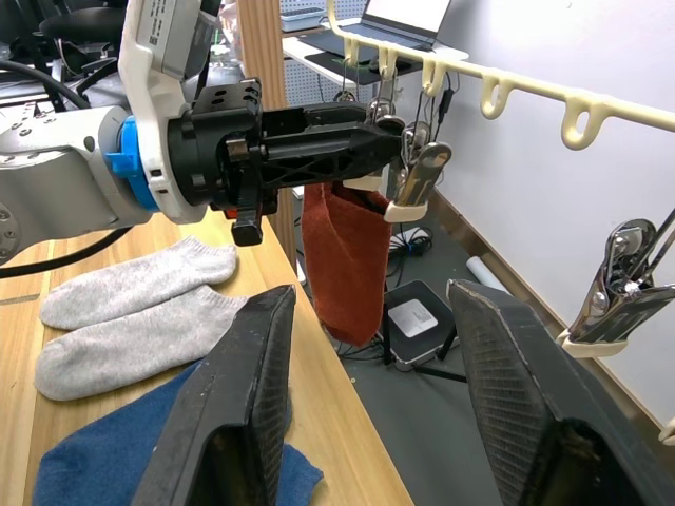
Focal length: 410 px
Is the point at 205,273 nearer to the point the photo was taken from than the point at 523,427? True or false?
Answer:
False.
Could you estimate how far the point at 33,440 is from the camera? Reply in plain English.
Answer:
Looks like 315 millimeters.
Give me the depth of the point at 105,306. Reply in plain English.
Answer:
Close to 403 millimeters.
